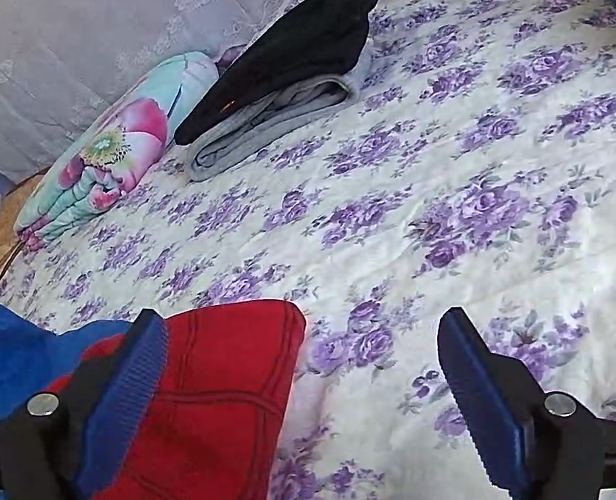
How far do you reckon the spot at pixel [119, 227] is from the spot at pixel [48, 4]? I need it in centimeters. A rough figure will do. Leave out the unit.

76

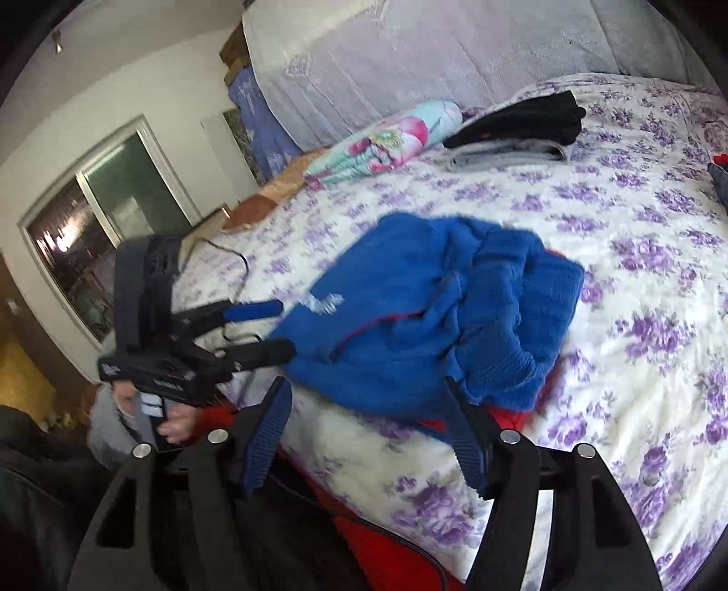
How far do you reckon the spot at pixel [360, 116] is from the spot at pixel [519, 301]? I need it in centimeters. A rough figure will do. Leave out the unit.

119

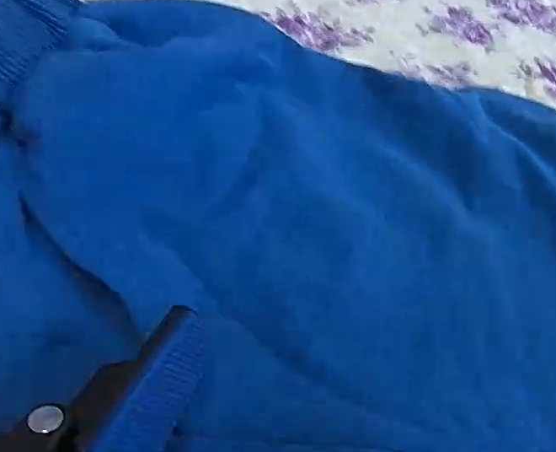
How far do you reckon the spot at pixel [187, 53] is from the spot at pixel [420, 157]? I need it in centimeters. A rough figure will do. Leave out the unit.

9

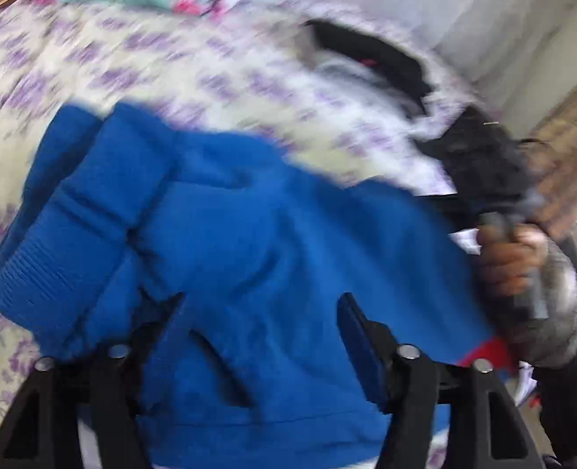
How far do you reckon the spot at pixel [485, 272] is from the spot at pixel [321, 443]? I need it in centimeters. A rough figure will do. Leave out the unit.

22

